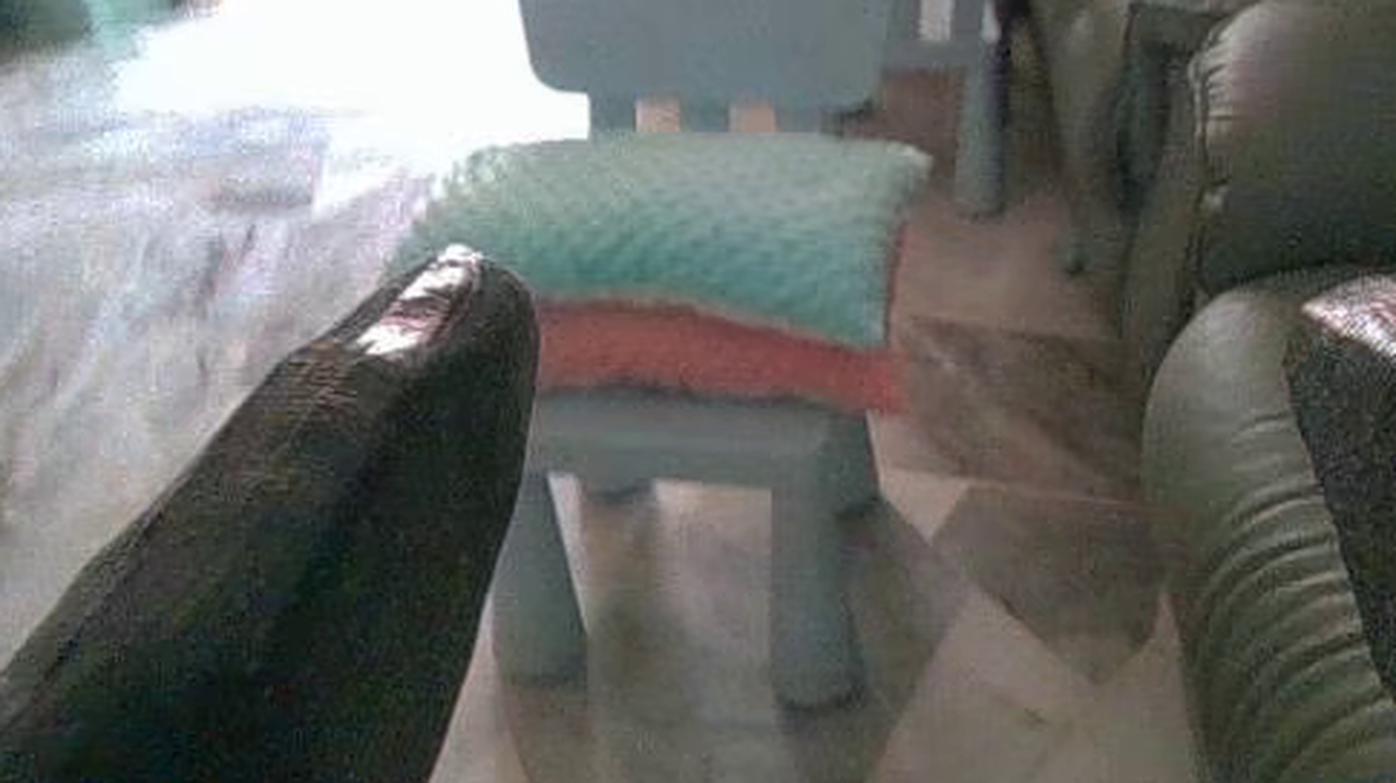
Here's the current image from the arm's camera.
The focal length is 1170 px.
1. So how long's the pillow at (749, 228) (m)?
Around 0.395 metres long.
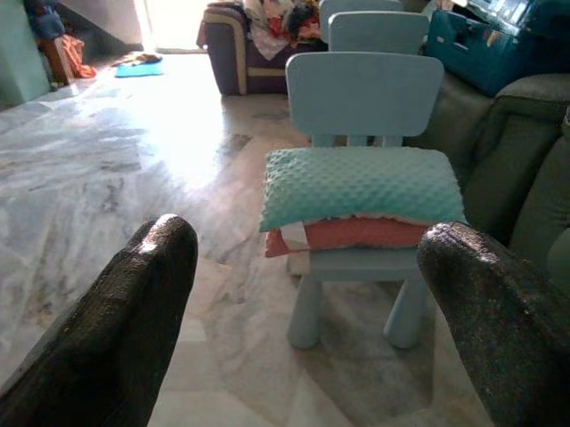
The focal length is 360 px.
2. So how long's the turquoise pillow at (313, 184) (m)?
Around 0.408 metres long.
